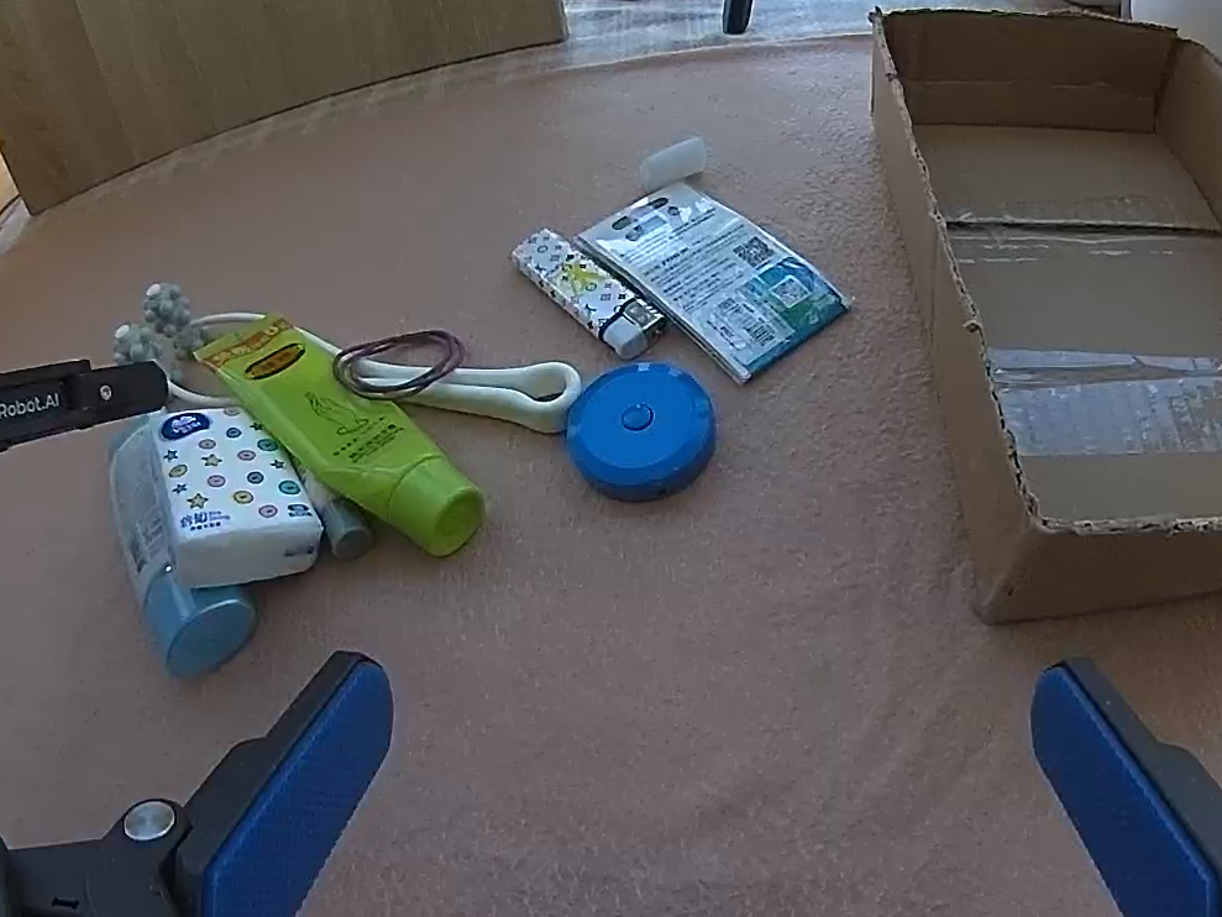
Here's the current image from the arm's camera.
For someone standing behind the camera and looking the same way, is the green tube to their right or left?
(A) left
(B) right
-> A
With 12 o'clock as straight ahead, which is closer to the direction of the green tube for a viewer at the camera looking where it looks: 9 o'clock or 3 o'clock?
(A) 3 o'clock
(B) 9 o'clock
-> B
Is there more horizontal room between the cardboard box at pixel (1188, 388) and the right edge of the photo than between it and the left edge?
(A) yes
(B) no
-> B
